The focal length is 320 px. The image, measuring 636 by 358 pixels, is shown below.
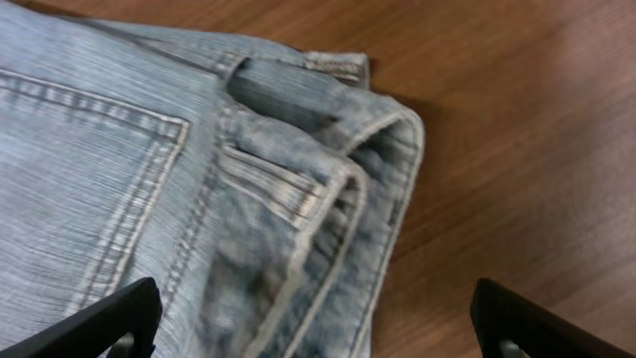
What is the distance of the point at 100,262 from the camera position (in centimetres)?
17.6

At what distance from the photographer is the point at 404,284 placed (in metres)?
0.18

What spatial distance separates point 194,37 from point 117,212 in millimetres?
108

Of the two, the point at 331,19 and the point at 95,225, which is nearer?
the point at 95,225

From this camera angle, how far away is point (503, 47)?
19.1 cm

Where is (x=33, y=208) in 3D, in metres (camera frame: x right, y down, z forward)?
(-0.163, 0.016, 0.183)

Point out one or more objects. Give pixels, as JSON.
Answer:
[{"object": "shorts", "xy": [150, 179]}]

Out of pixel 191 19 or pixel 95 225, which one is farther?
pixel 191 19

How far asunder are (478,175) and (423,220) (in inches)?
1.62

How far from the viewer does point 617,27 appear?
0.620 feet

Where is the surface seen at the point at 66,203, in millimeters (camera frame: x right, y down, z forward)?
(-142, 13, 180)

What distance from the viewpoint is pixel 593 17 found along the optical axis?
0.19 metres

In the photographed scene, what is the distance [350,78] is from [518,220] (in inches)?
5.01

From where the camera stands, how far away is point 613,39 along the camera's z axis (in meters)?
0.19

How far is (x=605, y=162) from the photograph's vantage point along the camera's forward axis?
0.604 feet

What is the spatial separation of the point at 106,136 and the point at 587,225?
275 millimetres

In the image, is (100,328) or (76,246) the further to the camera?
(76,246)

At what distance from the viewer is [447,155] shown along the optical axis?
18.8 centimetres
